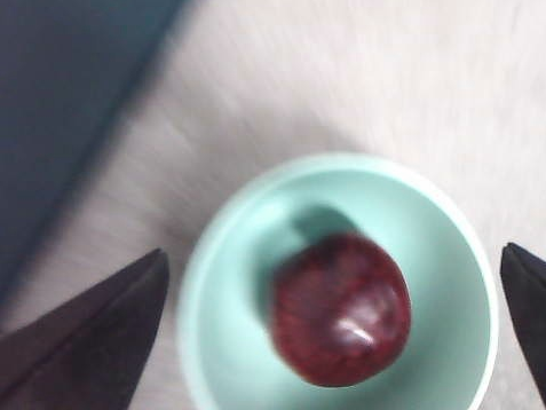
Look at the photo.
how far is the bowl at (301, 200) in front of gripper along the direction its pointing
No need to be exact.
11cm.
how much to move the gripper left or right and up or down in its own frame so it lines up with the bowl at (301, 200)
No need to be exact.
2cm to the left, 4cm down.
